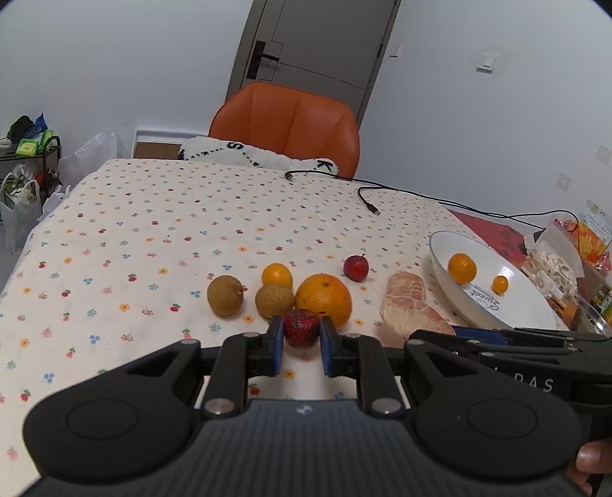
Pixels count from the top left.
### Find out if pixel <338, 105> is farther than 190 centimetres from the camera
No.

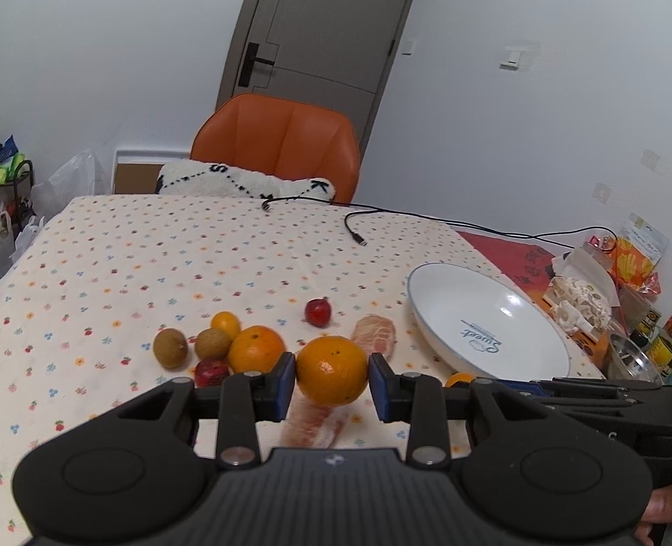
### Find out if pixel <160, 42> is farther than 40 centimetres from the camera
Yes.

